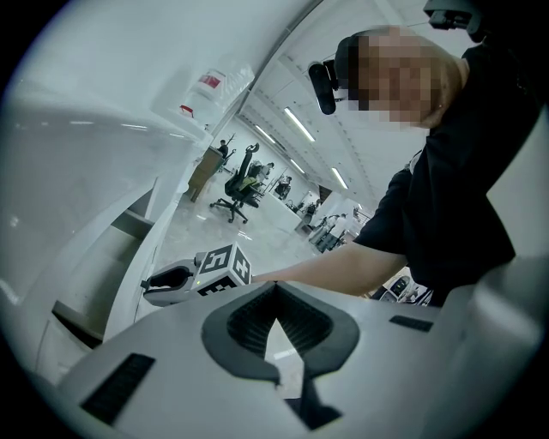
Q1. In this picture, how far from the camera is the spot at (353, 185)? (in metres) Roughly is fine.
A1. 4.74m

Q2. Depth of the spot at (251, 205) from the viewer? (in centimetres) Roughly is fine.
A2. 210cm

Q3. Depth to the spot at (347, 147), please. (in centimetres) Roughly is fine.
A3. 282cm

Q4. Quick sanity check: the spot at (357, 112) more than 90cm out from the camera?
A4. yes

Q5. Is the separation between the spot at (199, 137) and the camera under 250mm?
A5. no

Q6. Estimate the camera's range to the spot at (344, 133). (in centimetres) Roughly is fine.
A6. 257cm

